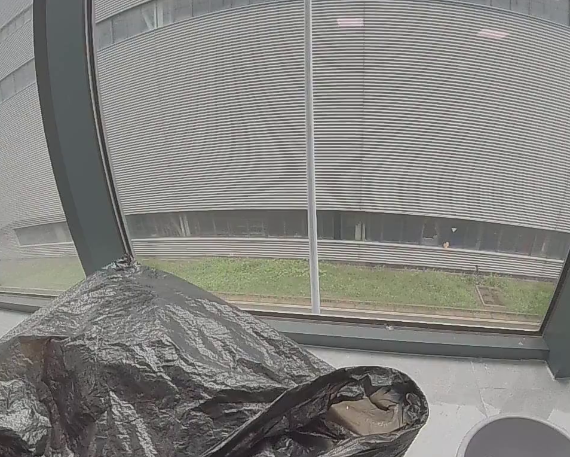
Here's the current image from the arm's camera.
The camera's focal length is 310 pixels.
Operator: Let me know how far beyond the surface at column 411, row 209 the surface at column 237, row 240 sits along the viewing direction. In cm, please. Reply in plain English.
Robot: About 16.7 cm.
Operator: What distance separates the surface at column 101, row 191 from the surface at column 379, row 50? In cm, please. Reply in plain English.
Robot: 85.9 cm or so.
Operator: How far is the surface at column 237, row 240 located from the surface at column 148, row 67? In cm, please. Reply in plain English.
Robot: 55.1 cm or so.
